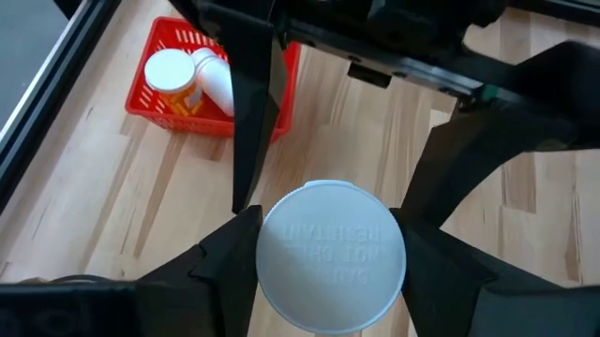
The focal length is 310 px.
What is the fingertip distance to the basket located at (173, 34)? Reply in plain English.
The basket sits 30.7 cm from the gripper's fingertips.
How far forward, along the gripper's axis, is the bottle located at (213, 73) from the tips of the jaws? Reply in plain English.
Along the gripper's pointing direction, the bottle located at (213, 73) lies ahead of the fingertips by 22.9 cm.
Give me the side offset to the bottle located at (213, 73), measured from the fingertips. Reply in plain English.
Measured sideways from the fingers, the position of the bottle located at (213, 73) is 10.2 cm to the left.
Give the depth of the white cap located at (332, 253) relative to the camera. Reply in plain English.
The image puts the white cap located at (332, 253) at a depth of 8.9 cm.
In the eye-in-hand camera, how far vertically is the bottle located at (213, 73) from the gripper's approach line? Reply in plain English.
From the hand camera's perspective, the bottle located at (213, 73) is offset from the gripper centerline by 4.4 cm up.
